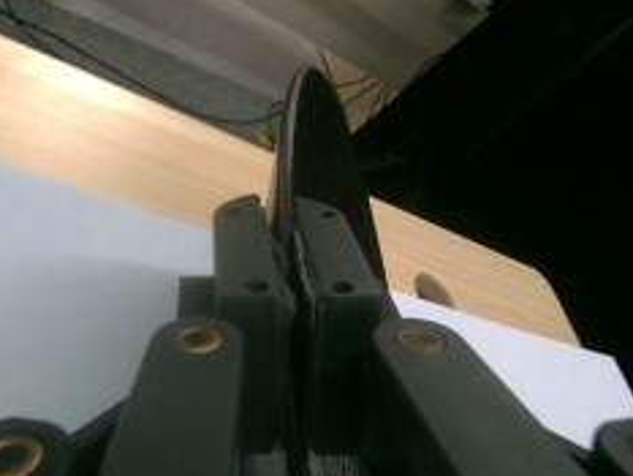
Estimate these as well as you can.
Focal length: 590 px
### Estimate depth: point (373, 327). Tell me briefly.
By my estimate, point (373, 327) is 8.2 cm from the camera.

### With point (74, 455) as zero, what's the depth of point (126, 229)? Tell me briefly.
Relative to point (74, 455), point (126, 229) is further back by 19.5 cm.

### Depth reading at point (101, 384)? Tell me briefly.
The distance from the camera to point (101, 384) is 20.5 cm.

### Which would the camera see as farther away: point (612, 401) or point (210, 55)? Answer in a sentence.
Measured from the camera, the farther of point (612, 401) and point (210, 55) is point (210, 55).

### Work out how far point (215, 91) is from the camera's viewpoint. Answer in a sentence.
From where the picture was taken, point (215, 91) is about 175.6 cm away.

